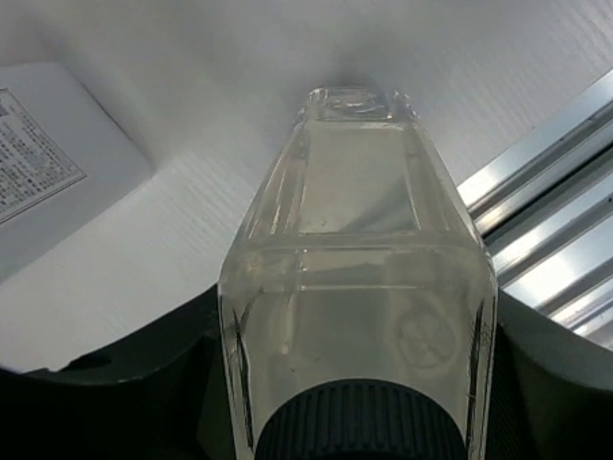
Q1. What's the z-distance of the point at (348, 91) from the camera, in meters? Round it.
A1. I'd estimate 0.25 m.

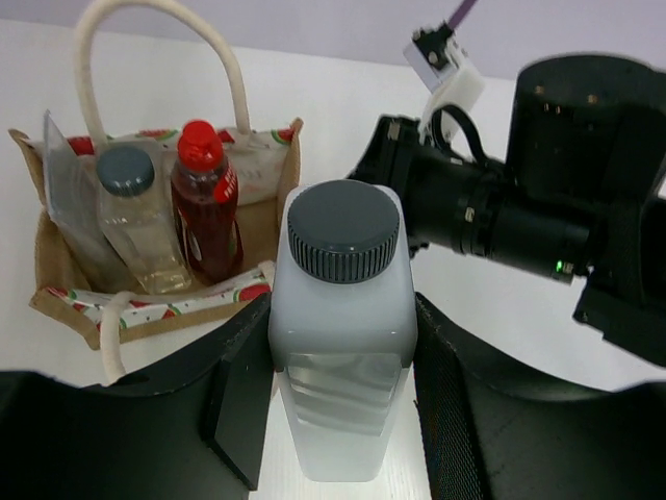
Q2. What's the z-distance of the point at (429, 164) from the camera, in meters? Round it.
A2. I'd estimate 0.26 m.

